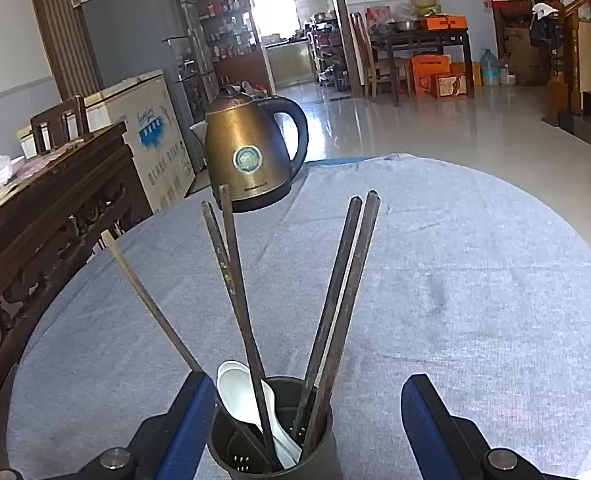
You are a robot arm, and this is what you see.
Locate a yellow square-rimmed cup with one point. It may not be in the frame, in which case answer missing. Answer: missing
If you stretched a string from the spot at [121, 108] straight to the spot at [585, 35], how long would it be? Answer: 10.5 ft.
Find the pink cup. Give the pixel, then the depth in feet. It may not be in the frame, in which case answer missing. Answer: missing
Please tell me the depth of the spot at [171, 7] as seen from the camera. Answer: 9.4 ft.
